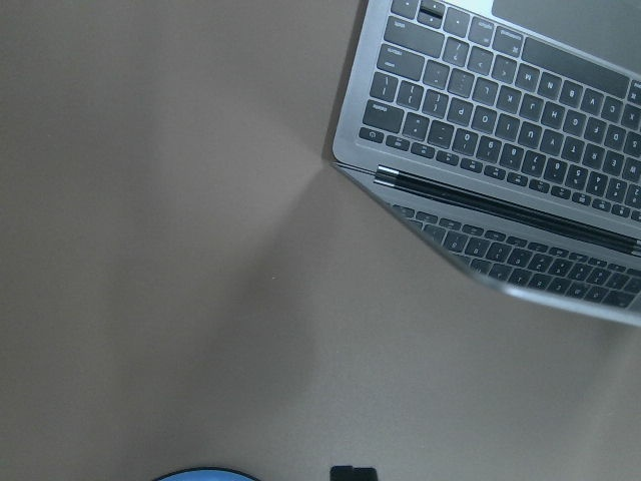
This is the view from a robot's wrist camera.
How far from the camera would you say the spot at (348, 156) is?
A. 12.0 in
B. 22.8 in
A
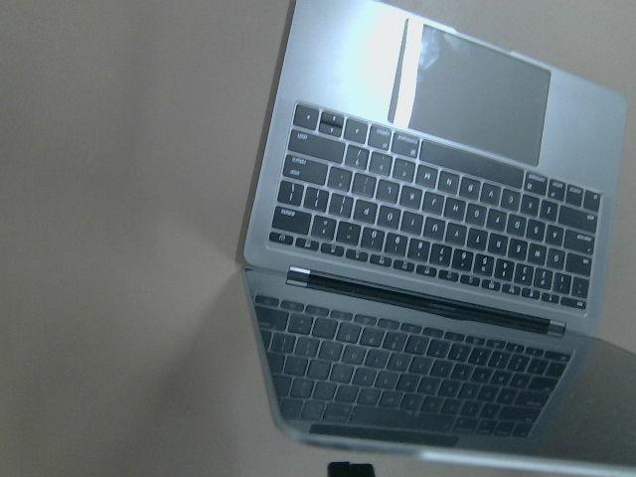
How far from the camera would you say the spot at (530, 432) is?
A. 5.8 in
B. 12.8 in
A
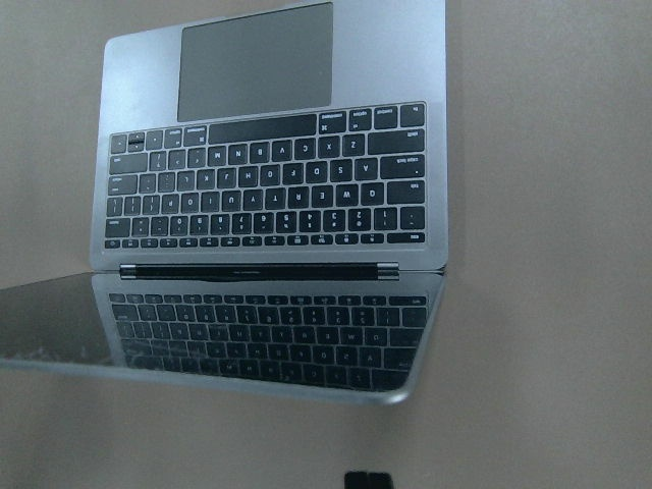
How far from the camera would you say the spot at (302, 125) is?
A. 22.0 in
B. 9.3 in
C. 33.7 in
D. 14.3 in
D
